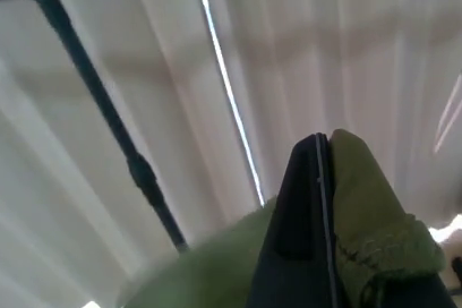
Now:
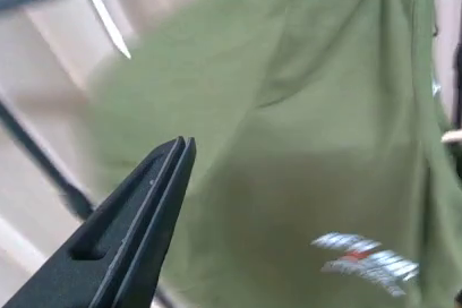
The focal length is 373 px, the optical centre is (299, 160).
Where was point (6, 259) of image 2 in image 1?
[67, 203]
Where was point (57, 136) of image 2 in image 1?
[133, 99]
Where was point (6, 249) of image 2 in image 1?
[69, 194]
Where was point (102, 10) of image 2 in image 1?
out of view
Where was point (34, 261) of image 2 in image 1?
[91, 209]
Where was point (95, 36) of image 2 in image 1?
[189, 8]
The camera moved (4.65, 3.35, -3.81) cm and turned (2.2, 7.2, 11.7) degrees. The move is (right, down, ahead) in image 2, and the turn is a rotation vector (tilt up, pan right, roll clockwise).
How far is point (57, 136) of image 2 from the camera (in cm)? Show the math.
Match in image 1: (133, 99)
Lens distortion: small
With the camera's turn undone = (133, 99) rotated by (-2.2, -7.2, -11.7) degrees = (66, 152)
Shift in y = 152 − 136 = 16 px
Pixels from centre = 152 − 160 = -8 px
Depth = (focal length × move down − pixels from centre × move ahead) ÷ shift = (373 × 3.35 − (-8) × (-3.81)) ÷ 16 = (1249.55 − 30.48) ÷ 16 = 1219.07 ÷ 16 = 76.2 cm
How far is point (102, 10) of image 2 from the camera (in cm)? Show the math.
Match in image 1: out of view, so can't triangulate
Depth ≈ 66.7 cm
